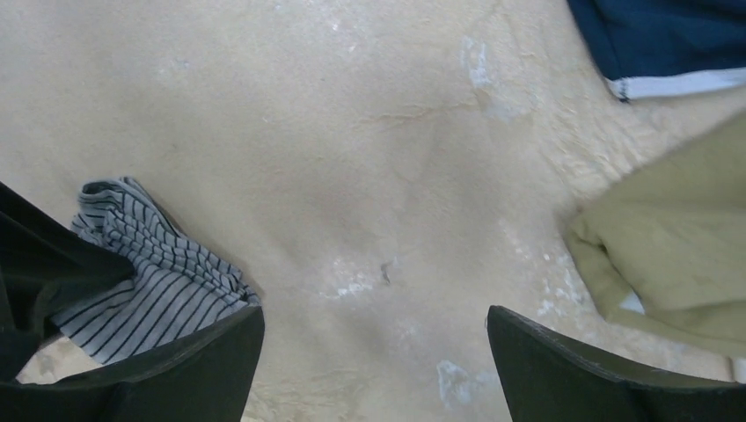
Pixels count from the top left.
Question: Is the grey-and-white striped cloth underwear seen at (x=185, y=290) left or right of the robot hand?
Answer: Left for the grey-and-white striped cloth underwear seen at (x=185, y=290).

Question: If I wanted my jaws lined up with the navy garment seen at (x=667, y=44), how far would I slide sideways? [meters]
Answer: About 0.128 m right, I think.

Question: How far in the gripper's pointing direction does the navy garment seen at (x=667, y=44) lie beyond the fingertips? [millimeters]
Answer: Around 86 mm forward.

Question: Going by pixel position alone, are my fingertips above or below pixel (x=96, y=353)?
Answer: In the shot, the fingertips are above pixel (x=96, y=353).

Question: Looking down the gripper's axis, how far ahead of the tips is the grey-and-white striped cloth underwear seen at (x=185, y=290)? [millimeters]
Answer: 40 mm forward.

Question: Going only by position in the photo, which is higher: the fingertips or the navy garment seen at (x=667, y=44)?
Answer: The navy garment seen at (x=667, y=44) is higher in the photo.

